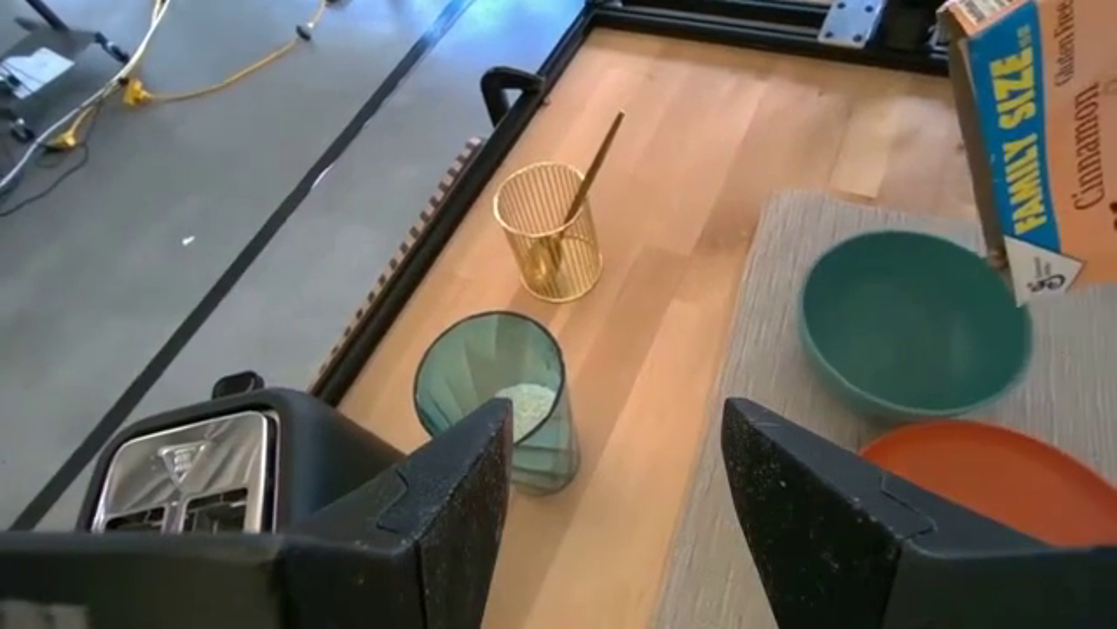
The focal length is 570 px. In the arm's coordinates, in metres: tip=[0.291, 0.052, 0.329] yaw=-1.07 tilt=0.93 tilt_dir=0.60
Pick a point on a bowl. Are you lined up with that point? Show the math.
Bowl: at (913, 322)
Spot straight below the gripper: (646, 612)
Offset right in the picture ~ 0.228 m
Offset up in the picture ~ 0.197 m
Picture right, in the arm's axes = (cos(yaw), sin(yaw)) = (cos(-1.07), sin(-1.07)) = (0.480, -0.877)
Picture up, in the arm's axes = (-sin(yaw), cos(yaw)) = (0.877, 0.480)
Move = offset right * picture right + offset up * picture up = 0.228 * (0.480, -0.877) + 0.197 * (0.877, 0.480) = (0.282, -0.105) m
Goal = tip + move = (0.291, 0.052) + (0.282, -0.105) = (0.573, -0.053) m
Length of the move = sqrt(0.282**2 + (-0.105)**2) = 0.301 m
Lined up (within 0.02 m)? 0.301 >= 0.02, so no
